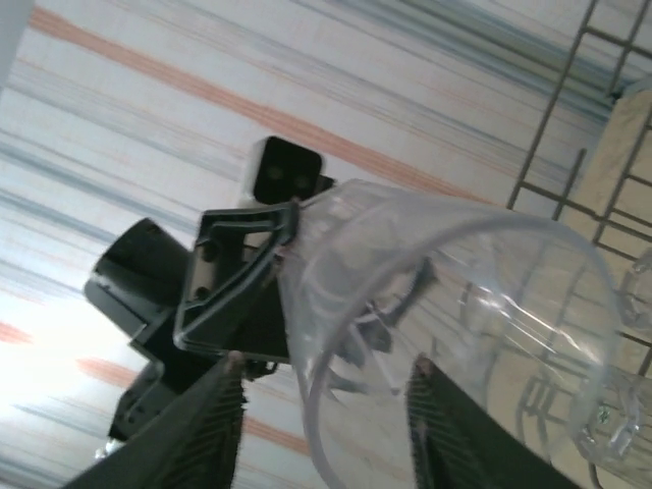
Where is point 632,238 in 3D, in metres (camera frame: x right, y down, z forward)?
(0.377, -0.004, 0.485)

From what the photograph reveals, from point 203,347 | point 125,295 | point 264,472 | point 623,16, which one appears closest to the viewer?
point 203,347

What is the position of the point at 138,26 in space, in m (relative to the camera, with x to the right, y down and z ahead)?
(-0.308, -0.356, 0.659)

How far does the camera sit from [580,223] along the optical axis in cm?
59.3

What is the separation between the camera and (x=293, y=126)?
683 millimetres

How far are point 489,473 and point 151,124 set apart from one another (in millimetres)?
731

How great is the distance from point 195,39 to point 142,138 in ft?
0.61

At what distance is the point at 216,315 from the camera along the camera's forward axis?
0.590 ft

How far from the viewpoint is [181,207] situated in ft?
2.27

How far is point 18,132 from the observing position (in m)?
0.67

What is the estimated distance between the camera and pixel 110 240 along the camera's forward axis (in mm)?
691

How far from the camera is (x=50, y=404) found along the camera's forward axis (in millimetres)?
717

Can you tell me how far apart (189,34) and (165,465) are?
0.74 meters

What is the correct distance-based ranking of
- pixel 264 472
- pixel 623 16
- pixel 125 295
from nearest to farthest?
pixel 125 295 < pixel 623 16 < pixel 264 472

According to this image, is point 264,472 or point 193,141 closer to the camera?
point 193,141

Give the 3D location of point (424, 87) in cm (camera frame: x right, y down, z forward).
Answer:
(17.1, -26.2, 67.7)

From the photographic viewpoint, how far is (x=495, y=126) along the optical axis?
2.248 feet

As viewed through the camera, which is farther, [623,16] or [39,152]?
[39,152]

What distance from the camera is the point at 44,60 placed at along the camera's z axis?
65.9cm

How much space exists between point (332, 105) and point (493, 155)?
29.0 cm

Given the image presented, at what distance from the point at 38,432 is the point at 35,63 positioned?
25.37 inches

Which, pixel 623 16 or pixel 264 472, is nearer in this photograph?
pixel 623 16

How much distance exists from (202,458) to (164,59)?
0.73 meters
